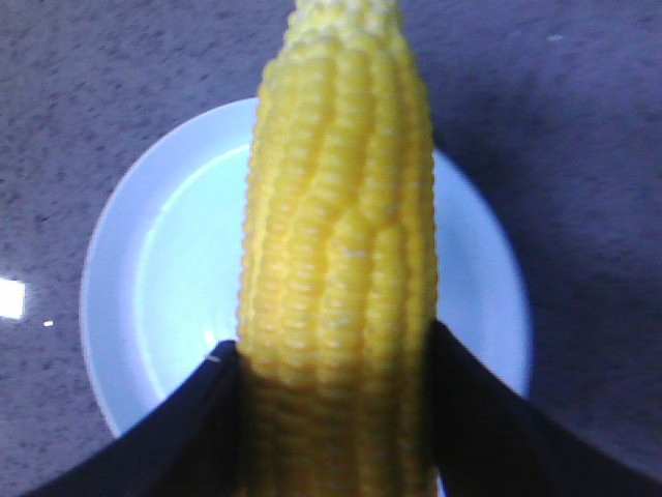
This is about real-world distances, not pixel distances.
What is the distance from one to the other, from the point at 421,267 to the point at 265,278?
1.23 inches

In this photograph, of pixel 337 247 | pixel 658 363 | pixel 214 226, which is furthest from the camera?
pixel 214 226

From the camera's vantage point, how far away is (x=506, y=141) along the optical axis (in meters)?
0.216

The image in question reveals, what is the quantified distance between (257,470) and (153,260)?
18.9 cm

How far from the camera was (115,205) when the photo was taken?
22.9 centimetres

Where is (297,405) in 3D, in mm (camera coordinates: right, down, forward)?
(-6, 31, 94)

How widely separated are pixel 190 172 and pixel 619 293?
18.7 centimetres

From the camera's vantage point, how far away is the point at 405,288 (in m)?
0.100

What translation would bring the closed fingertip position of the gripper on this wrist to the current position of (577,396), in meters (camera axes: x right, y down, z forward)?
(0.095, 0.030, 0.085)

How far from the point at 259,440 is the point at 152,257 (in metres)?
0.182

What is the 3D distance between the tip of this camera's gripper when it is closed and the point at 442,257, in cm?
10.5

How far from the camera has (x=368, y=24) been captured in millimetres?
106

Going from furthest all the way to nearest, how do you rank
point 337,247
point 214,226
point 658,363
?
point 214,226, point 658,363, point 337,247

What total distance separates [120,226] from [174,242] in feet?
0.080

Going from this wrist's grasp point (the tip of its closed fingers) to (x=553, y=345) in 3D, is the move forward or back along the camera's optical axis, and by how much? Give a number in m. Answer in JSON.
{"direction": "forward", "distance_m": 0.088}

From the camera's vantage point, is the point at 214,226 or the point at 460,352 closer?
the point at 460,352

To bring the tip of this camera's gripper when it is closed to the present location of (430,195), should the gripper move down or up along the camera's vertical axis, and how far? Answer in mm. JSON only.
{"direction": "up", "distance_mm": 41}

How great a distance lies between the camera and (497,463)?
67 millimetres

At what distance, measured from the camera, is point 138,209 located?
0.769 ft

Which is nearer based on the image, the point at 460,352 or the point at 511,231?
the point at 460,352

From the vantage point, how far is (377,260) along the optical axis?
9.7 cm

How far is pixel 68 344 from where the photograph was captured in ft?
0.822

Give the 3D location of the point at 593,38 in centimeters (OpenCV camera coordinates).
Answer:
(11.0, -8.2, 21.3)

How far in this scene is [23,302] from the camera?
25.8 cm

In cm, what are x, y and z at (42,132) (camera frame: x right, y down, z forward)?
(-14.6, -5.4, 26.4)

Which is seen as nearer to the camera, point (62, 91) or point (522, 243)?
point (522, 243)

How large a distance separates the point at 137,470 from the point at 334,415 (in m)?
0.036
